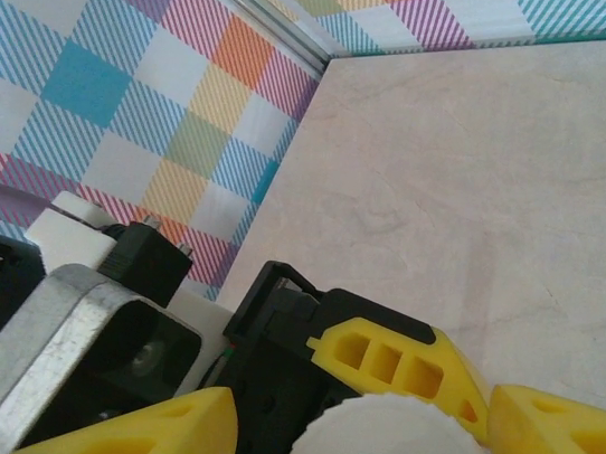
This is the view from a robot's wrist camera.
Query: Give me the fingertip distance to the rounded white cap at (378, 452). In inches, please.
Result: Around 0.6 inches.
